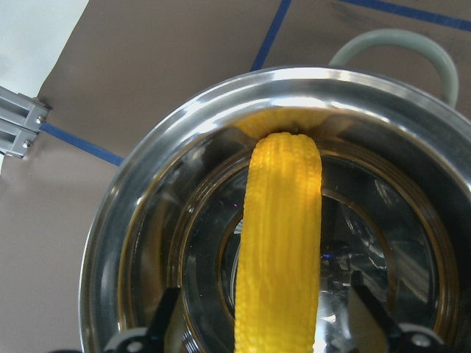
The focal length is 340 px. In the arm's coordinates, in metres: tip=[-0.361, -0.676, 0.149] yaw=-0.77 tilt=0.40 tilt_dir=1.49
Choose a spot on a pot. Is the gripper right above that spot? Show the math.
Pot: pixel (394, 146)
Where the gripper would land: (272, 292)
Error right in the picture ~ 0.071 m
Error up in the picture ~ 0.080 m
Picture right, in the arm's axes = (cos(yaw), sin(yaw)) = (cos(-0.77), sin(-0.77)) = (0.718, -0.696)
Picture up, in the arm's axes = (-sin(yaw), cos(yaw)) = (0.696, 0.718)
Move = error right * picture right + error up * picture up = 0.071 * (0.718, -0.696) + 0.080 * (0.696, 0.718) = (0.107, 0.008) m
Target = tip + move = (-0.361, -0.676) + (0.107, 0.008) = (-0.254, -0.668) m
Distance to move = sqrt(0.107**2 + 0.008**2) = 0.107 m
Lined up (within 0.02 m)? 0.107 >= 0.02, so no
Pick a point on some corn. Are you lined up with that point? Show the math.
Corn: pixel (278, 268)
Where the gripper would land: (272, 292)
Error right in the picture ~ 0.004 m
Error up in the picture ~ 0.013 m
Picture right, in the arm's axes = (cos(yaw), sin(yaw)) = (cos(-0.77), sin(-0.77)) = (0.718, -0.696)
Picture up, in the arm's axes = (-sin(yaw), cos(yaw)) = (0.696, 0.718)
Move = error right * picture right + error up * picture up = 0.004 * (0.718, -0.696) + 0.013 * (0.696, 0.718) = (0.012, 0.007) m
Target = tip + move = (-0.361, -0.676) + (0.012, 0.007) = (-0.349, -0.669) m
Distance to move = sqrt(0.012**2 + 0.007**2) = 0.014 m
Lined up (within 0.02 m)? 0.014 < 0.02, so yes
